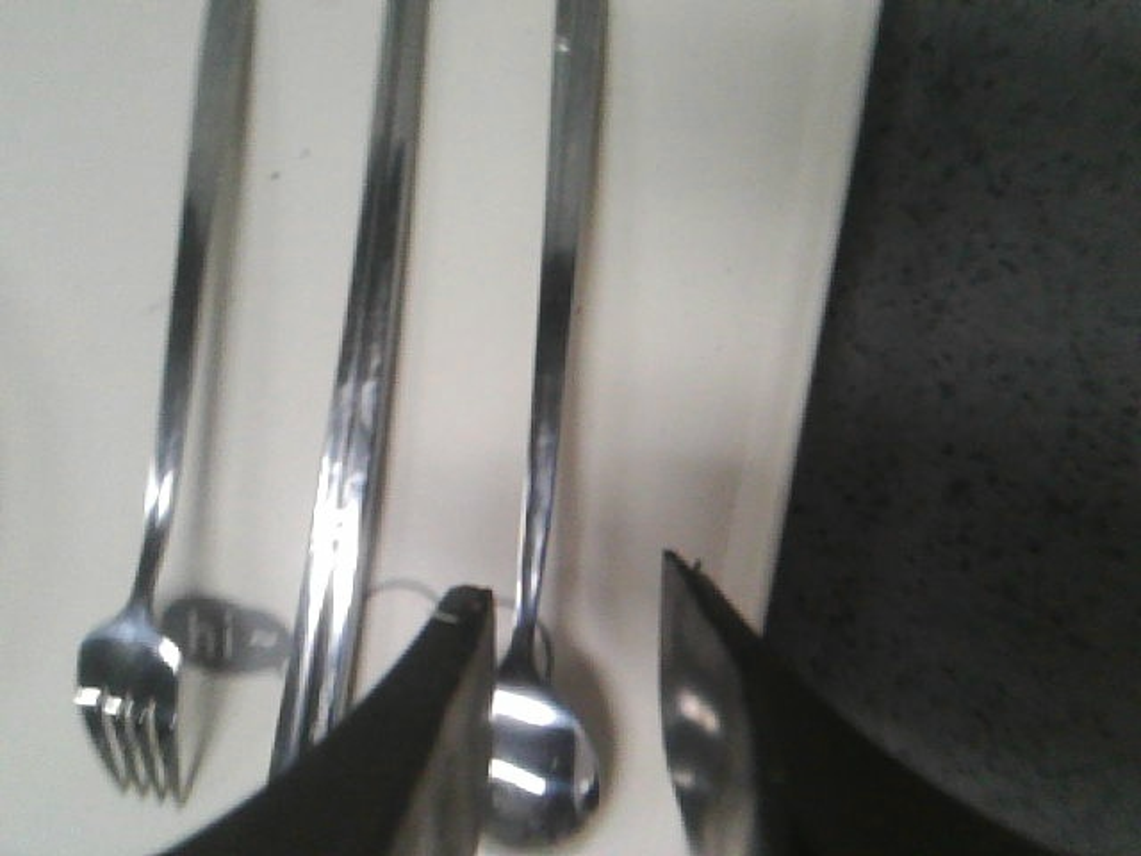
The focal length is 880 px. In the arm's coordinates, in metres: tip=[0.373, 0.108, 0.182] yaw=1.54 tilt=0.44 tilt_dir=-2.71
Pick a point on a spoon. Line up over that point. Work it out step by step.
Spoon: pixel (544, 758)
Spot straight below the gripper: (646, 574)
Error right in the picture ≈ -0.021 m
Error up in the picture ≈ -0.037 m
Picture right, in the arm's axes = (cos(yaw), sin(yaw)) = (cos(1.54), sin(1.54)) = (0.031, 1.000)
Picture up, in the arm's axes = (-sin(yaw), cos(yaw)) = (-1.000, 0.031)
Move = error right × picture right + error up × picture up = -0.021 × (0.031, 1.000) + (-0.037) × (-1.000, 0.031) = (0.036, -0.022) m
Target = tip + move = (0.373, 0.108) + (0.036, -0.022) = (0.409, 0.086) m
Length of the move = √(0.036² + (-0.022)²) = 0.042 m
Already lined up (within 0.02 m)? 0.042 ≥ 0.02, so no
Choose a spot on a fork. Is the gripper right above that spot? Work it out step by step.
Fork: pixel (129, 664)
Spot straight below the gripper: (646, 574)
Error right in the picture ≈ -0.105 m
Error up in the picture ≈ -0.018 m
Picture right, in the arm's axes = (cos(yaw), sin(yaw)) = (cos(1.54), sin(1.54)) = (0.031, 1.000)
Picture up, in the arm's axes = (-sin(yaw), cos(yaw)) = (-1.000, 0.031)
Move = error right × picture right + error up × picture up = -0.105 × (0.031, 1.000) + (-0.018) × (-1.000, 0.031) = (0.015, -0.106) m
Target = tip + move = (0.373, 0.108) + (0.015, -0.106) = (0.388, 0.002) m
Length of the move = √(0.015² + (-0.106)²) = 0.107 m
Lined up (within 0.02 m)? 0.107 ≥ 0.02, so no
